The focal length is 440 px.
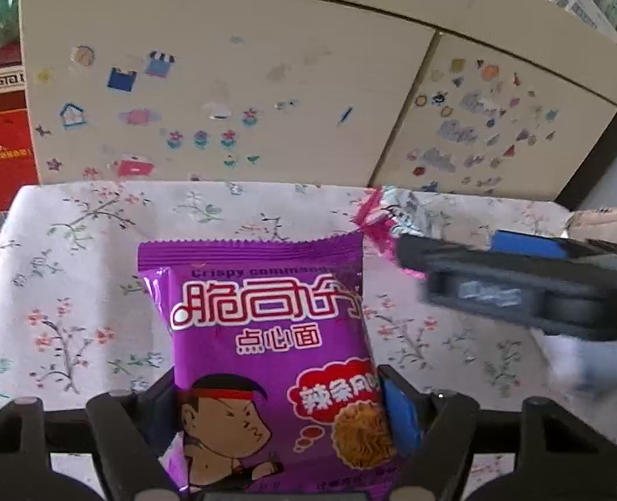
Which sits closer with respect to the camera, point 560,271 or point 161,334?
point 560,271

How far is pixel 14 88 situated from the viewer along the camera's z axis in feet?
1.18

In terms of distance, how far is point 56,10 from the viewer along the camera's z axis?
18.7cm

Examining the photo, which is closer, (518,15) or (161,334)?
(161,334)

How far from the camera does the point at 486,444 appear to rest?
86mm

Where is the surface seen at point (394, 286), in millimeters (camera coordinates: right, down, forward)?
(58, 24, 291)

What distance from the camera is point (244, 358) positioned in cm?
12.4

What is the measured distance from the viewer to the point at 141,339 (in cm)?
21.4

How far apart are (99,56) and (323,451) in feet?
0.79

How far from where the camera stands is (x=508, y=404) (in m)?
0.24

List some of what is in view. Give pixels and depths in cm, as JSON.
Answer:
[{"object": "cream cabinet", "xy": [232, 71], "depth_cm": 25.4}, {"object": "floral tablecloth", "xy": [74, 322], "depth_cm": 20.7}, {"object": "purple noodle snack packet", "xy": [272, 345], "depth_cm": 12.8}]

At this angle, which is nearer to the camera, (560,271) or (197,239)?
(560,271)

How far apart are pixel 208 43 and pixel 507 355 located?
280 mm

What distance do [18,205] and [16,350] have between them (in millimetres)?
123

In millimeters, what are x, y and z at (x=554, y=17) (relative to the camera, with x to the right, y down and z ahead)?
(198, -186, 267)

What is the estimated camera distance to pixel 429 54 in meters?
0.28

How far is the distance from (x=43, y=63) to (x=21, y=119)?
24.3 centimetres

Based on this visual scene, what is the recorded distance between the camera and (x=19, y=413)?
0.07m
